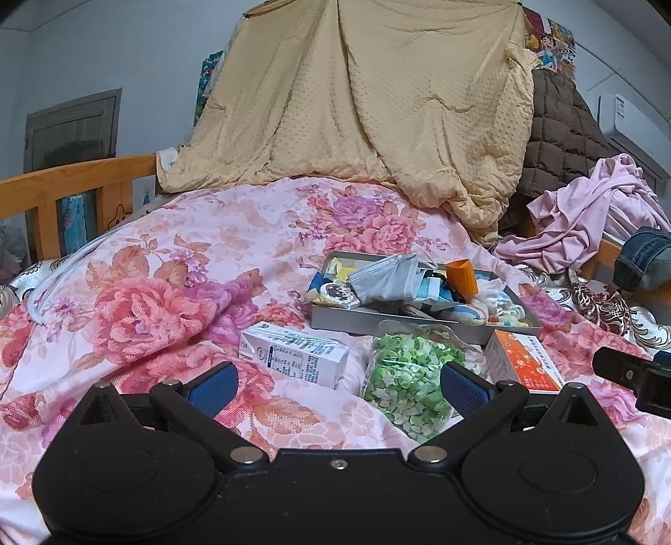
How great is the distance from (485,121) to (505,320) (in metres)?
0.763

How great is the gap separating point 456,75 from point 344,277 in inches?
38.60

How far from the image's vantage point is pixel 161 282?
32.2 cm

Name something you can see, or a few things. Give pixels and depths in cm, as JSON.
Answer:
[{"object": "shared tray", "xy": [349, 318], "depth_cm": 40.9}]

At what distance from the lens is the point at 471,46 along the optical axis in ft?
3.000

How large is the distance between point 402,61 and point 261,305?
1088mm

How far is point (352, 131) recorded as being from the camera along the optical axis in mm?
920

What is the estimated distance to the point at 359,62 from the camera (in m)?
0.927

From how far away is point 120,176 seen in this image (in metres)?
0.524

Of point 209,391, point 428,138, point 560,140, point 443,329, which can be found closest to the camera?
point 209,391

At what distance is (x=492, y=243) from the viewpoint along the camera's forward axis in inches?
33.25

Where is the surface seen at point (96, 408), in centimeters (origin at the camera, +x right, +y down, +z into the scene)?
(-7.4, 3.6, 6.8)

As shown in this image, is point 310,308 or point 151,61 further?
point 151,61

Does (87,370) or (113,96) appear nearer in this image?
(87,370)

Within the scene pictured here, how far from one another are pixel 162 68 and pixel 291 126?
879mm

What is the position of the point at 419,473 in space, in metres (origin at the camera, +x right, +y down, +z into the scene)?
(0.016, 0.037, 0.054)

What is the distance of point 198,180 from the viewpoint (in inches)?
27.98

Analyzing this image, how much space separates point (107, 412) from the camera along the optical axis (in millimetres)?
71
